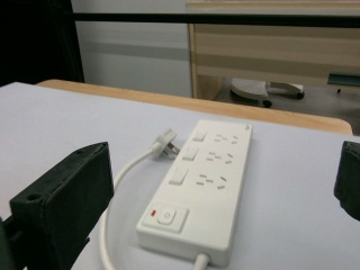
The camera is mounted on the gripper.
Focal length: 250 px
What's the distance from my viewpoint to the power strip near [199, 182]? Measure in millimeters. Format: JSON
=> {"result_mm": 265}
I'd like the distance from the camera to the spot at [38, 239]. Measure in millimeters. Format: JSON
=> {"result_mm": 64}
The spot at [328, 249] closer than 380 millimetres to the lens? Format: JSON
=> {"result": true}
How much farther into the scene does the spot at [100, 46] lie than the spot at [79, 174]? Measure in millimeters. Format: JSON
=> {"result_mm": 1698}
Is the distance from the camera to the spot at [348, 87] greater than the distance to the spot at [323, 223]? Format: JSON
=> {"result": true}
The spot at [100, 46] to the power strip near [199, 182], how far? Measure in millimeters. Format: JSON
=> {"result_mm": 1751}
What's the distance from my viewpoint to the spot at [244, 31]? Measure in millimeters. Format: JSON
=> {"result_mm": 1329}
